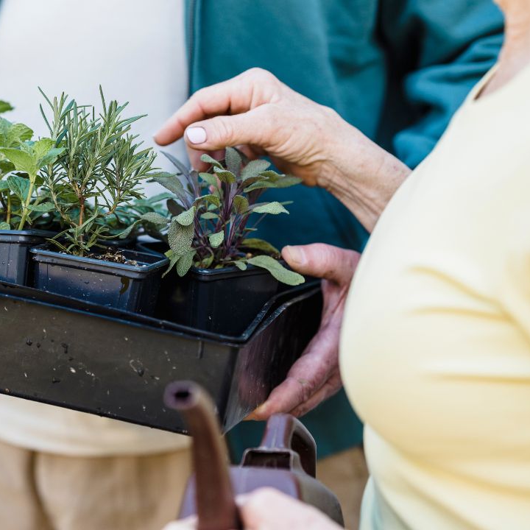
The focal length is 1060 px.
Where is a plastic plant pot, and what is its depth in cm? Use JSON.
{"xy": [213, 294], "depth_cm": 74.1}
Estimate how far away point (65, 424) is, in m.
0.965
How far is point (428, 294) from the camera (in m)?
0.542
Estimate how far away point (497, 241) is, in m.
0.526
